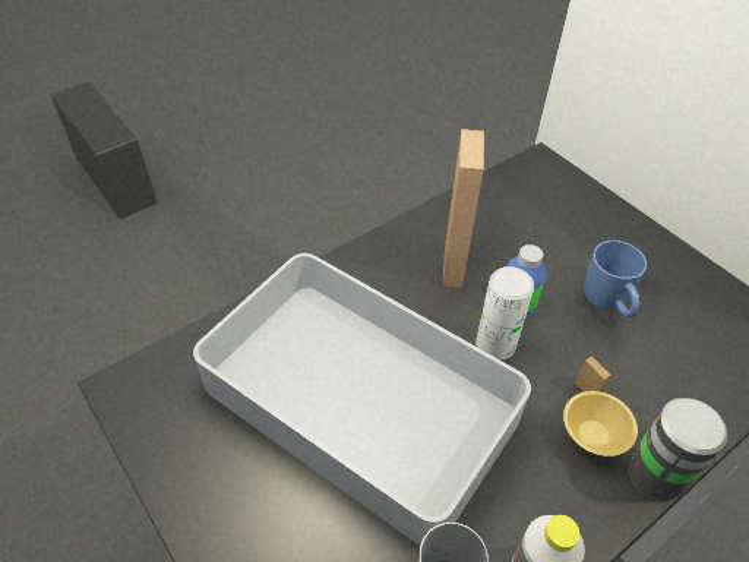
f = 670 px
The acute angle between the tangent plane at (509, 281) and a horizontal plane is 0°.
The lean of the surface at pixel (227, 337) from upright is 0°.
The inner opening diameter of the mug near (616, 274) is 2.6in.
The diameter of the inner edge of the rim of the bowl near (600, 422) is 3.0in.
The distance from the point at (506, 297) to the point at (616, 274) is 10.7in.
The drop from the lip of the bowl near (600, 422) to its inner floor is 1.1in.
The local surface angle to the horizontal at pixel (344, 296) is 89°.
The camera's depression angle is 49°.
